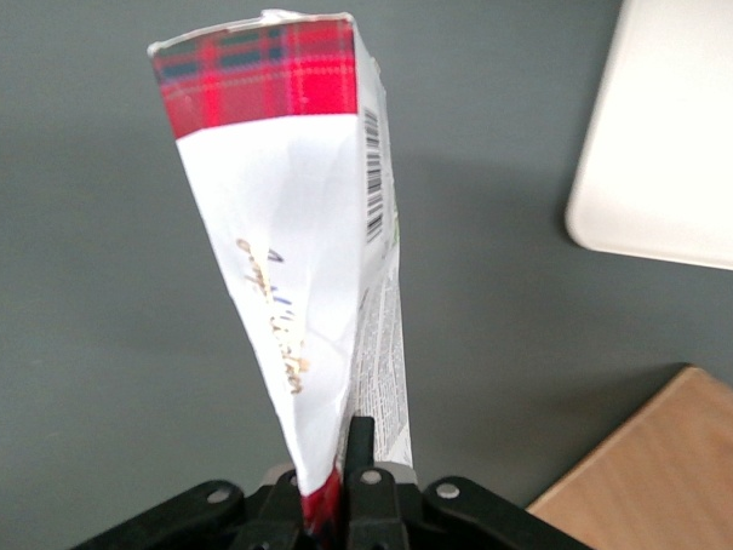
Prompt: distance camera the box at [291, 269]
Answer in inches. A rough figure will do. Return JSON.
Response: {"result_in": 4}

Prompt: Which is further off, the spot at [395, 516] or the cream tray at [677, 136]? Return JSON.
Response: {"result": "cream tray at [677, 136]"}

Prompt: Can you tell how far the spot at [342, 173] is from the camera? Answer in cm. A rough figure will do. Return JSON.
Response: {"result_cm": 9}

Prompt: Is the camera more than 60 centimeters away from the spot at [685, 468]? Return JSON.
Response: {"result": false}

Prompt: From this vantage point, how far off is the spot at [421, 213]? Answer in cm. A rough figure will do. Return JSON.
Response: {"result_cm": 45}

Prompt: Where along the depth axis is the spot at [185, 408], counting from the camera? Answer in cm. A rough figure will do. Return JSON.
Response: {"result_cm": 58}

